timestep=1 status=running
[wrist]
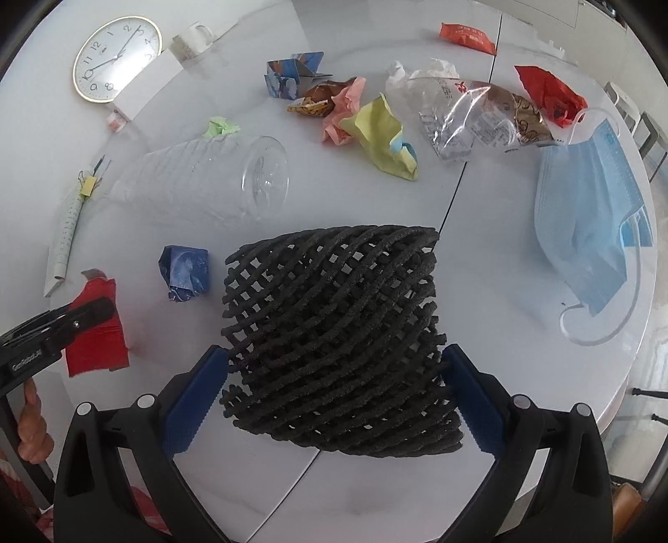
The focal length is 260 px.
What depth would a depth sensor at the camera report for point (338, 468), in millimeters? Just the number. 122
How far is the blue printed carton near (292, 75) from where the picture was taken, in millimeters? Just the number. 192
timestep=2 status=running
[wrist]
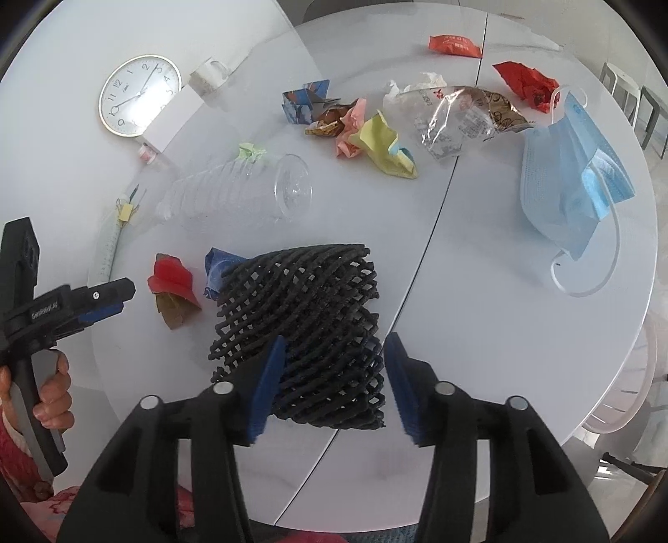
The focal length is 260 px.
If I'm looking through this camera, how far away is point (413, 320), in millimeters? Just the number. 158
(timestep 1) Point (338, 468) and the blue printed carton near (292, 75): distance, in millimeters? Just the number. 320
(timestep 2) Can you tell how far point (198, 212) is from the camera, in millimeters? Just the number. 208
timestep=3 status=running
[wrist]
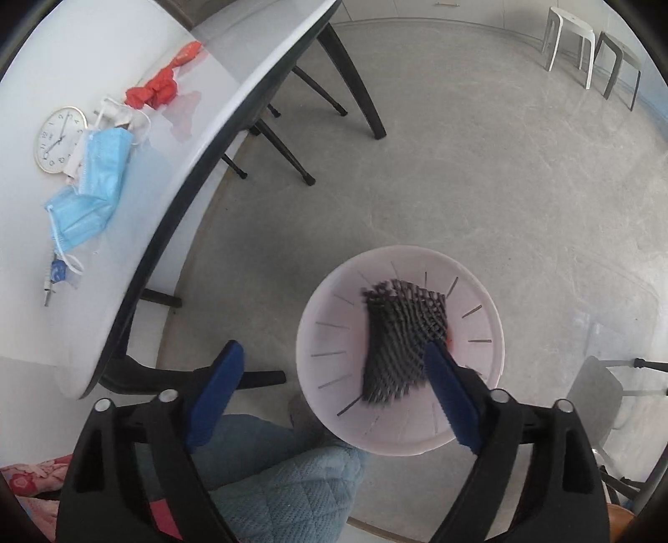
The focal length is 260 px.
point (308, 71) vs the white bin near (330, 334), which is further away point (308, 71)
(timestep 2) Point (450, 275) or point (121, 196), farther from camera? point (121, 196)
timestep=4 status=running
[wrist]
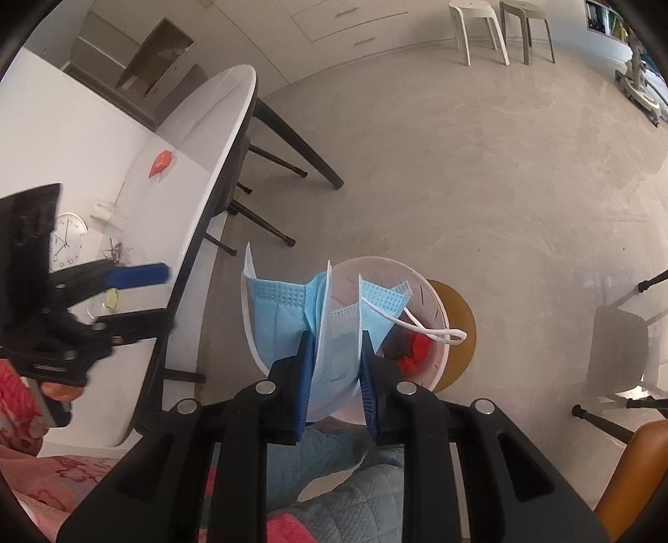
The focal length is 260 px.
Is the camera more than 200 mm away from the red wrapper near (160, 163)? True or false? True
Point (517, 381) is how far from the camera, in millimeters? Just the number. 597
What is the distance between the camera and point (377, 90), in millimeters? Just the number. 1300
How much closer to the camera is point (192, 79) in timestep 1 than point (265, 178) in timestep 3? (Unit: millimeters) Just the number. 787
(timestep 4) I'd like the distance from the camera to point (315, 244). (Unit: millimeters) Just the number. 1124
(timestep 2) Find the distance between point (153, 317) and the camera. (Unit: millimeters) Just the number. 267
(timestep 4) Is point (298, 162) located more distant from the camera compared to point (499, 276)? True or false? True
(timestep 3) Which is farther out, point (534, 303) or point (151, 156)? point (534, 303)
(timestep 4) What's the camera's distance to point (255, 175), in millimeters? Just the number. 1549
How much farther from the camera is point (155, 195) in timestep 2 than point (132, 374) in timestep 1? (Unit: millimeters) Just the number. 228
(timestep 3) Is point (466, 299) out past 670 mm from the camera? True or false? False
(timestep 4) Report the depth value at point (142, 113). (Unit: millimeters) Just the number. 1888
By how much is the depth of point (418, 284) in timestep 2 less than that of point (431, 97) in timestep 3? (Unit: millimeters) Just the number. 745
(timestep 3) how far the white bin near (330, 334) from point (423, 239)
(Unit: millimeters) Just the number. 563
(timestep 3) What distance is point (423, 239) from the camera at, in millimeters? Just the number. 803
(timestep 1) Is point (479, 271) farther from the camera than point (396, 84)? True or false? False
